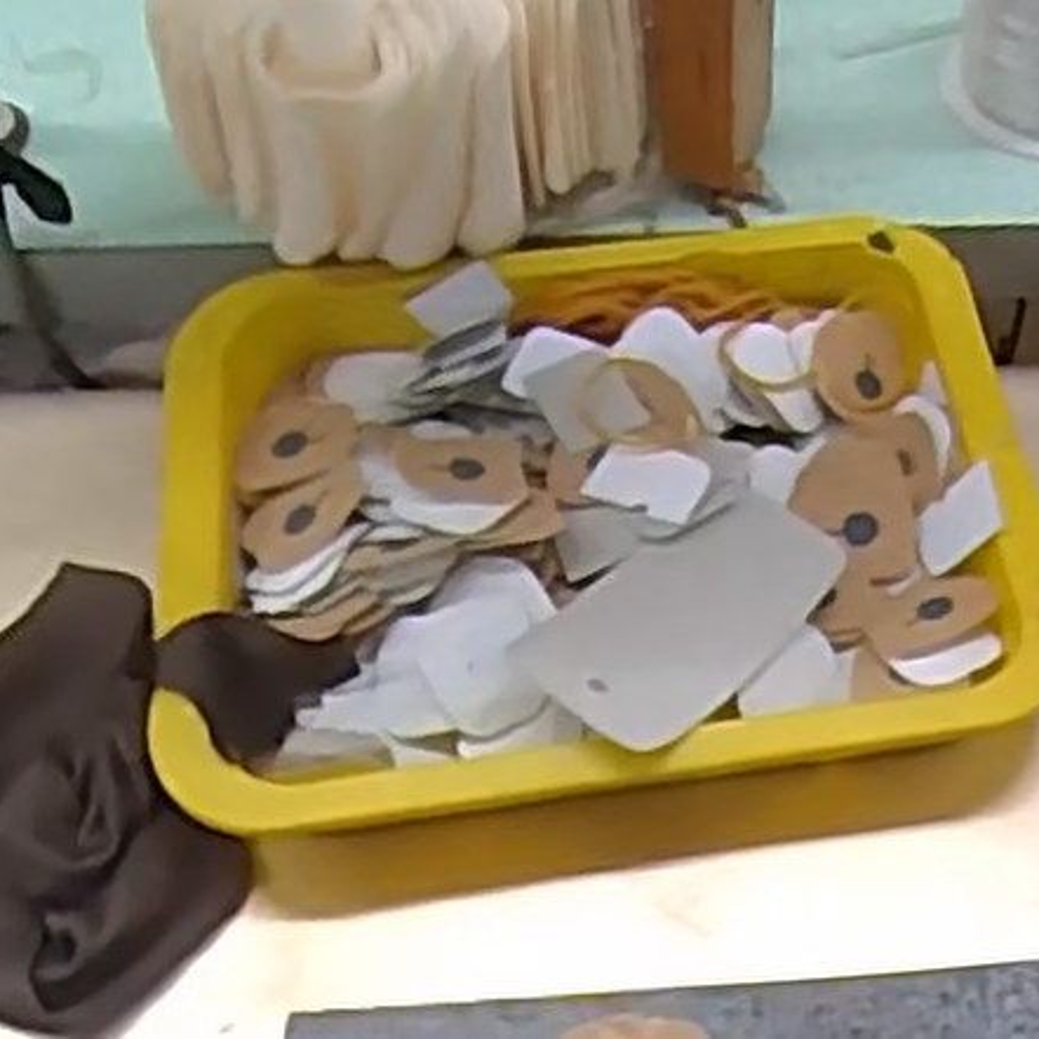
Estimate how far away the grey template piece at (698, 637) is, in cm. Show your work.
Edge pixels: (571, 713), (815, 527)
Physical size ≈ 8.9 cm
Size in pixels = √((815 − 571)² + (713 − 527)²) = 307 px
Focal length ≈ 1670 px
Depth = focal length × physical size ÷ size in pixels = 1670 × 8.9 ÷ 307 = 48.4 cm
